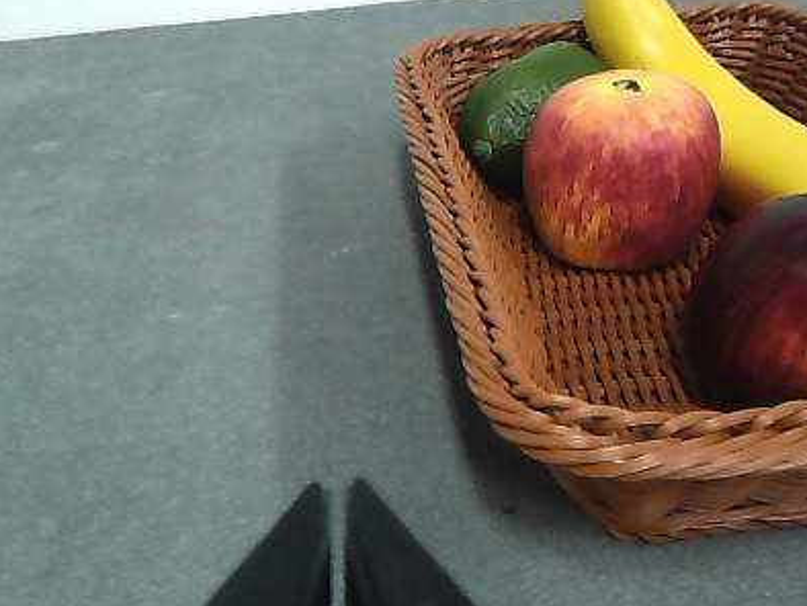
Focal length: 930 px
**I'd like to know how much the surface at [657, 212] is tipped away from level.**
89°

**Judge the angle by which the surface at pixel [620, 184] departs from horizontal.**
82°

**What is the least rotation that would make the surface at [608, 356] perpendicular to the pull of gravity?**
1°

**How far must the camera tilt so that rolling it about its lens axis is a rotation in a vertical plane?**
34°

